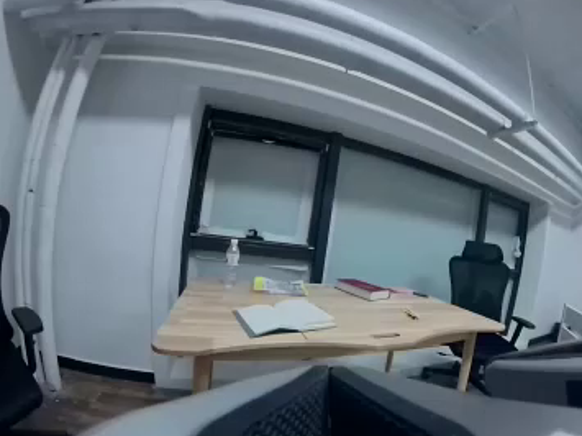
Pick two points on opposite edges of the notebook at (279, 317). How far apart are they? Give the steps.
Real span ≈ 30.9 cm
Opposite edges: (238, 322), (326, 312)
Span in the image = √((326 - 238)² + (322 - 312)²) = 89 px
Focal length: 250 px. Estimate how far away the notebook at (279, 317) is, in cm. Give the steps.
Depth = focal length × real span / span in the image = 250 × 30.9 / 89 = 86.8 cm
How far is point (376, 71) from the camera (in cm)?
122.4
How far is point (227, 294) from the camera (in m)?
1.022
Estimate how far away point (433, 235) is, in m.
2.278
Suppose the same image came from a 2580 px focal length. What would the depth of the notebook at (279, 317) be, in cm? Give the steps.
Depth = focal length × real span / span in the image = 2580 × 30.9 / 89 = 895.8 cm
